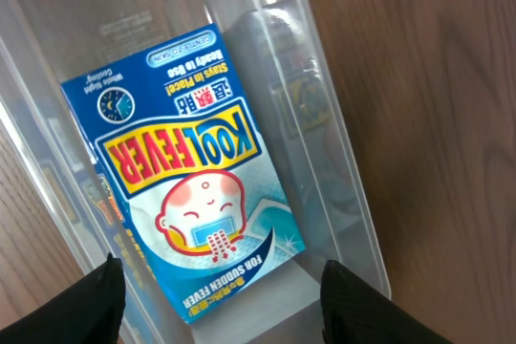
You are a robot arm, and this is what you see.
What's the depth to the container at [31, 42]? A rough figure will do. Reply in plain English. Its depth is about 19 cm.
How far do I shift left or right to line up with the container at [31, 42]? A rough figure will do. Reply in plain English. Best guess: 12 cm to the left.
To point directly at the container at [31, 42], which way does the arm need to shift in the wrist camera view, upward or downward? Reply in plain English. Direction: up.
